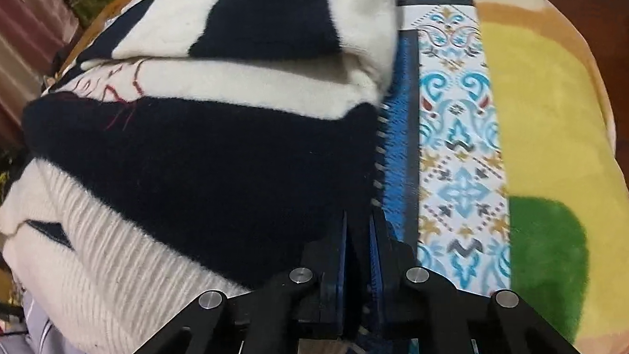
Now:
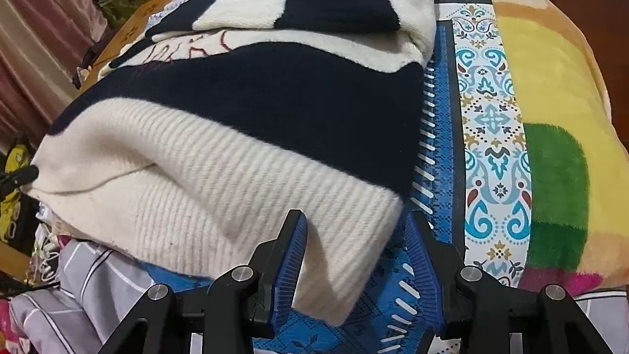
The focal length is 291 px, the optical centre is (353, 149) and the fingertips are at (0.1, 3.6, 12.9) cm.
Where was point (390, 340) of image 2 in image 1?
out of view
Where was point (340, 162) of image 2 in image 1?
[233, 271]
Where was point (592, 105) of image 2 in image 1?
[604, 156]
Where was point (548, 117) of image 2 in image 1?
[543, 187]
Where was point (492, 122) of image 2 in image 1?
[463, 198]
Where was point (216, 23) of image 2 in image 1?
[134, 51]
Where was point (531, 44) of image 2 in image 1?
[525, 62]
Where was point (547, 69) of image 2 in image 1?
[544, 100]
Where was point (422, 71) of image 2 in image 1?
[375, 114]
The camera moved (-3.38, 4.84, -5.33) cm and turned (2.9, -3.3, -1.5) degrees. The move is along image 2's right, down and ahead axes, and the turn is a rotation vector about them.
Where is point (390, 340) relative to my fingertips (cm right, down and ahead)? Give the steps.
Same point in image 1: out of view, so can't triangulate
Estimated depth ≈ 13.6 cm
Right of the camera ≈ 2.0 cm
Down from the camera ≈ 10.7 cm
From the fingertips = (right, down, depth) - fingertips = (2.0, 10.7, 13.6) - (0.1, 3.6, 12.9) = (1.9, 7.1, 0.7) cm
If I closed now, would that point be between the fingertips? no
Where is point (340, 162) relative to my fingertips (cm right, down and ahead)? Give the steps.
Same point in image 1: (233, 271)
Lens distortion: too large to triangulate
Estimated depth ≈ 14.1 cm
Right of the camera = (x - centre x) * depth / focal length = (340 - 353) * 14.1 / 291 = -0.6 cm
Down from the camera = (y - centre y) * depth / focal length = (162 - 149) * 14.1 / 291 = 0.6 cm
From the fingertips = (right, down, depth) - fingertips = (-0.6, 0.6, 14.1) - (0.1, 3.6, 12.9) = (-0.7, -3.0, 1.2) cm
If I closed now, would that point be between the fingertips? no
